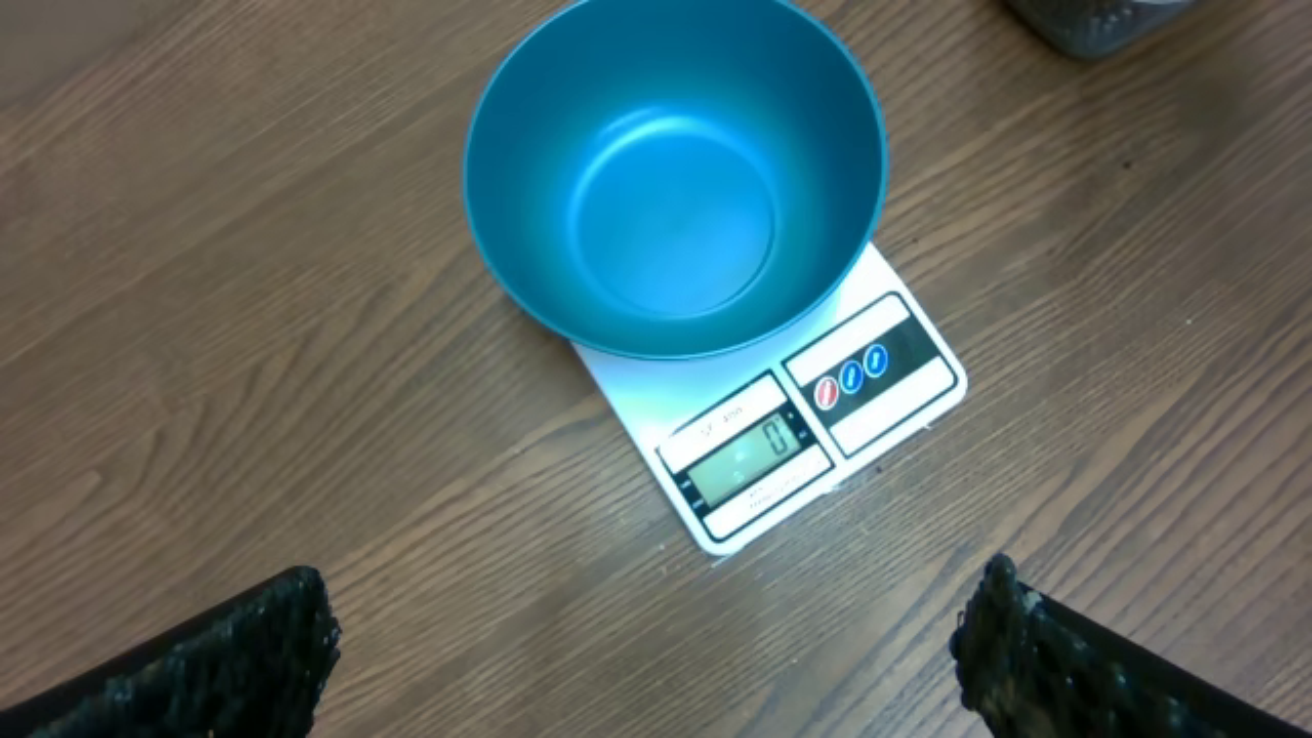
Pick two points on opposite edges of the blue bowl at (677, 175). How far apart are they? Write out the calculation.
Actual size ≈ 16.6 cm
Opposite edges: (464, 179), (884, 179)
Size in pixels = 884 - 464 = 420 px
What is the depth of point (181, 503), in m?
0.35
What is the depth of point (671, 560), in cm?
32.3
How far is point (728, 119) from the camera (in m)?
0.33
